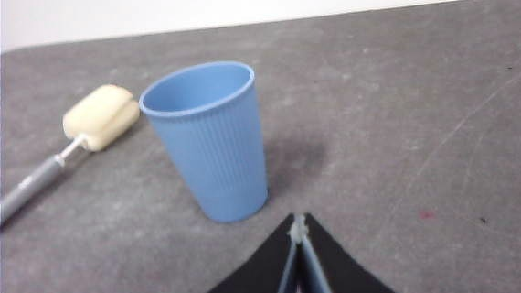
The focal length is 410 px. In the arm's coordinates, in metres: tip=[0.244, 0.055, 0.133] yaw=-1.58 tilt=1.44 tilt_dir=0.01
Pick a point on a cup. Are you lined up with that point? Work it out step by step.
Cup: at (212, 140)
Spot straight below the gripper: below the picture
Error right in the picture: about -0.063 m
Error up in the picture: about 0.134 m
Picture right, in the arm's axes = (cos(yaw), sin(yaw)) = (cos(-1.58), sin(-1.58)) = (-0.009, -1.000)
Picture up, in the arm's axes = (-sin(yaw), cos(yaw)) = (1.000, -0.009)
Move = error right * picture right + error up * picture up = -0.063 * (-0.009, -1.000) + 0.134 * (1.000, -0.009) = (0.135, 0.062) m
Goal = tip + move = (0.244, 0.055) + (0.135, 0.062) = (0.379, 0.117) m
Distance to move = sqrt(0.135^2 + 0.062^2) = 0.149 m
Lined up (within 0.02 m)? 0.149 >= 0.02, so no
